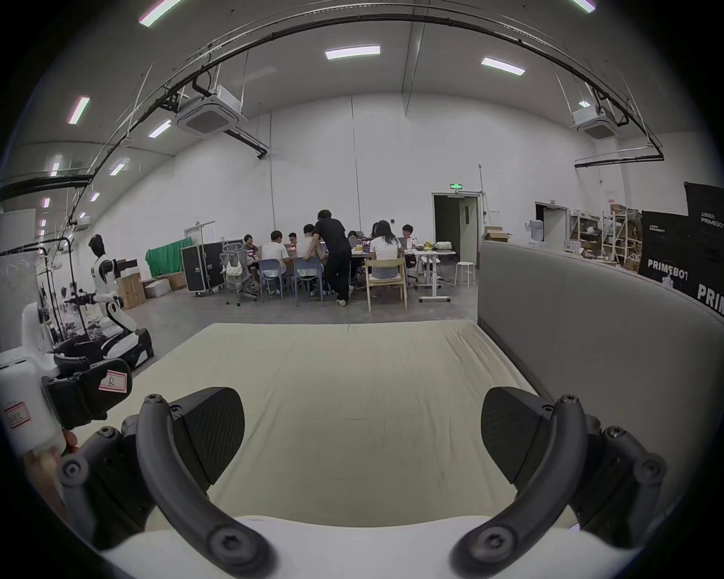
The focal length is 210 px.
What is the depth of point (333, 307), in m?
3.226
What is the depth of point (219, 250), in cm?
484.3
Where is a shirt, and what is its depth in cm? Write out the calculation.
Location: (330, 230)
Edge pixels: (320, 219), (347, 253)
Size in the image = √((347 - 320)² + (253 - 219)²) = 43 px
Actual size ≈ 63.2 cm
Distance from the camera = focal length × actual size / size in the image = 210 × 63.2 / 43 = 308.7 cm
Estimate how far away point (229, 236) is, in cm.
603.3
